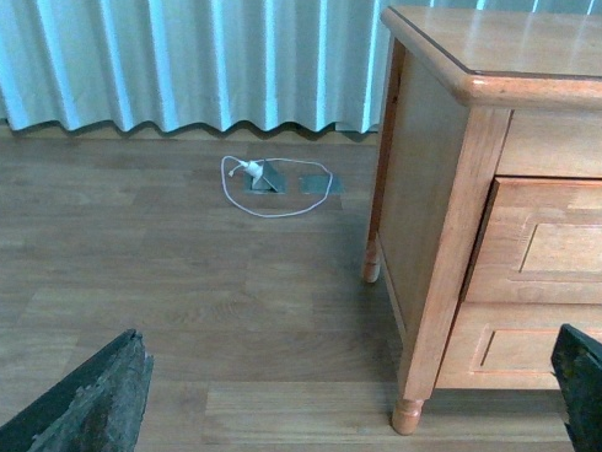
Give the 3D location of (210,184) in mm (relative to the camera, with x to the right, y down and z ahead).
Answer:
(-246, -111, 1342)

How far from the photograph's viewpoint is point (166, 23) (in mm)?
1437

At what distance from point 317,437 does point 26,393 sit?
0.452 meters

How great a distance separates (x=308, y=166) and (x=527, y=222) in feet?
3.349

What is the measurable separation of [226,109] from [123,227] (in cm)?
60.0

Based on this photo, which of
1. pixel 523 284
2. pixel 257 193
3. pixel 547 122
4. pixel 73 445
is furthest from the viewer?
pixel 257 193

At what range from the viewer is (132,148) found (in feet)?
5.061

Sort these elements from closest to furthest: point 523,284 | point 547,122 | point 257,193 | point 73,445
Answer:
point 73,445 < point 547,122 < point 523,284 < point 257,193

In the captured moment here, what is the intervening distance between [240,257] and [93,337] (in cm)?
34.0

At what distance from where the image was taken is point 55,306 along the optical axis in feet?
2.962

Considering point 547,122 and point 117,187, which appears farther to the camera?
point 117,187

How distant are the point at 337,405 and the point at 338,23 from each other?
1.147m

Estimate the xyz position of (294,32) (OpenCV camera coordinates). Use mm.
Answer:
(-20, -571, 1475)

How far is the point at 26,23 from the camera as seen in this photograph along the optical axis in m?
1.424

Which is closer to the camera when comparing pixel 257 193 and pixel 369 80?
pixel 257 193

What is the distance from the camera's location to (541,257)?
0.506m

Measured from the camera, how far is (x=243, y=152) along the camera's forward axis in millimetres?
1540

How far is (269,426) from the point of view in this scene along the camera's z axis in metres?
0.696

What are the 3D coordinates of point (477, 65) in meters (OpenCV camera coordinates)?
(0.148, -0.135, 0.418)

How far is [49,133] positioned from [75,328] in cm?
98.6

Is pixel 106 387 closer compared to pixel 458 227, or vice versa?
pixel 106 387

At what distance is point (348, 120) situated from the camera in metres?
1.647

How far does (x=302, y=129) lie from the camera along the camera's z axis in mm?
1688
